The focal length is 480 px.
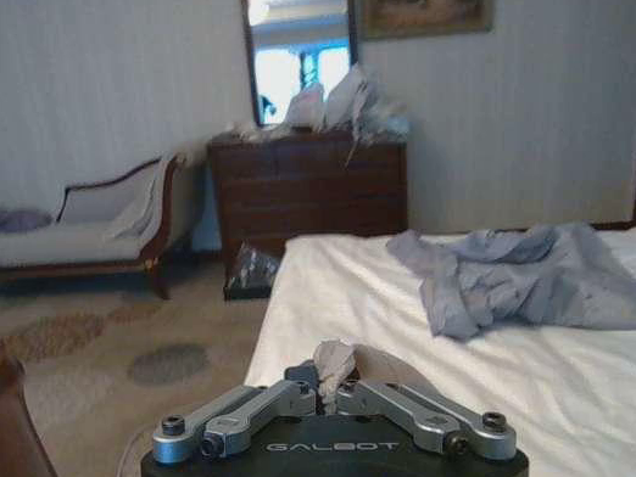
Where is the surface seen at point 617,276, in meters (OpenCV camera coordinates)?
(0.630, 0.082, 1.039)

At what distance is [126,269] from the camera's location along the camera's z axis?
276.2 cm

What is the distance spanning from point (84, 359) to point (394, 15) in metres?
2.672

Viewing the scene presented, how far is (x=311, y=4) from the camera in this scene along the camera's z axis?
119.94 inches

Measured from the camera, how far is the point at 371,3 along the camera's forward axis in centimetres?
306.9

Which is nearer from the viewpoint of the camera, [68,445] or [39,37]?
[68,445]

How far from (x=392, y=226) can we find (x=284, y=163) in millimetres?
752

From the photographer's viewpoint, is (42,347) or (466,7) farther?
(466,7)

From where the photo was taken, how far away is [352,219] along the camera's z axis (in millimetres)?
2930

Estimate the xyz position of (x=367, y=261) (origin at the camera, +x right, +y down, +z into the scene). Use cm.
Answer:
(13.0, 6.1, 128.5)

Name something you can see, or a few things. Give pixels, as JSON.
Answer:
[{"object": "clothes", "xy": [341, 360]}]

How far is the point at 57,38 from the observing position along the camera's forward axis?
3.145 m

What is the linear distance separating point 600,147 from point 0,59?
404.5 centimetres

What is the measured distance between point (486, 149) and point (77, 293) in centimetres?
285.6

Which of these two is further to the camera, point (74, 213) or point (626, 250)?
point (74, 213)

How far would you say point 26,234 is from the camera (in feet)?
9.811

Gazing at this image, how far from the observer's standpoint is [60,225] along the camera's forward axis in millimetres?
3196

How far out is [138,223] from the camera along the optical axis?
9.077 feet
